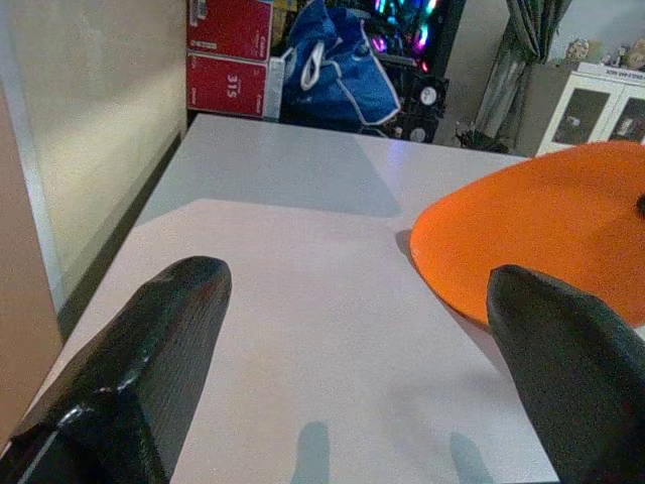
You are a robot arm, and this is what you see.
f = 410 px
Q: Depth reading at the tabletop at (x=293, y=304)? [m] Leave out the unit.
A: 0.328
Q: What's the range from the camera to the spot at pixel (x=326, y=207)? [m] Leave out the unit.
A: 0.502
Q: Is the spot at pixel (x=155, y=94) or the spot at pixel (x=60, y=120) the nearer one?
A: spot at pixel (x=60, y=120)
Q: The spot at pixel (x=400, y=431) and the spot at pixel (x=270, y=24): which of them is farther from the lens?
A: spot at pixel (x=270, y=24)
